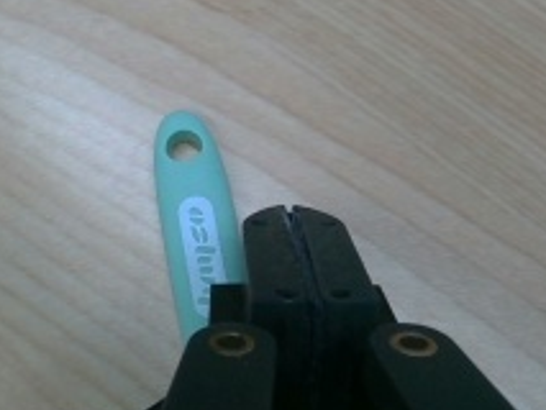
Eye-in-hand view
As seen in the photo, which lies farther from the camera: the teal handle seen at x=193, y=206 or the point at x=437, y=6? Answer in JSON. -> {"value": "point at x=437, y=6"}
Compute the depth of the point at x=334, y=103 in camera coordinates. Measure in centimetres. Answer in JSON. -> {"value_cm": 12.4}
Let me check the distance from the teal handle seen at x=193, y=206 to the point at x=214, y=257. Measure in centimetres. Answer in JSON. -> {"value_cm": 1.9}
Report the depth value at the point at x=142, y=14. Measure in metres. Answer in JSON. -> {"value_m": 0.129}
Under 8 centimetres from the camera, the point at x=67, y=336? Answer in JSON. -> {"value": false}
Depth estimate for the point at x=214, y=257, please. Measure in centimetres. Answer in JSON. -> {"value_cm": 9.2}
